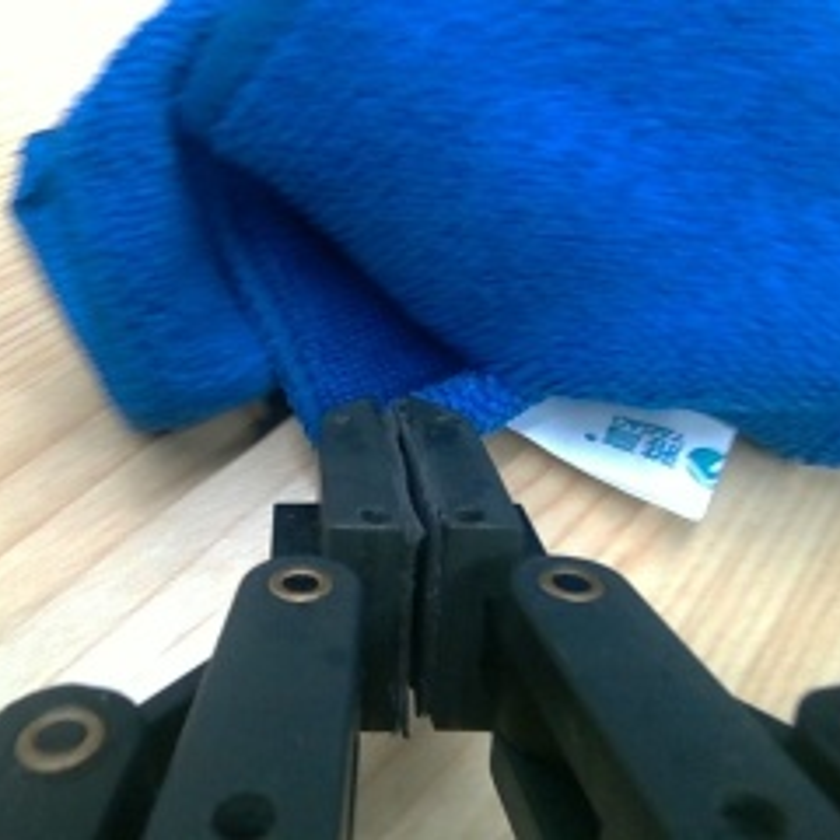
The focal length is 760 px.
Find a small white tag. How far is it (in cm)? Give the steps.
Pixel: (649, 449)
Edge pixels: (547, 403), (717, 476)
Span in the image = √((717 − 547)² + (476 − 403)²) = 185 px
Actual span ≈ 2.9 cm
Depth = focal length × actual span / span in the image = 760 × 2.9 / 185 = 11.9 cm
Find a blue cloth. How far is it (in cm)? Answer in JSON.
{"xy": [484, 204], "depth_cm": 11.0}
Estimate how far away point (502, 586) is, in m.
0.076
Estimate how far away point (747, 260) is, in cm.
11.0
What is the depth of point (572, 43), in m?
0.106
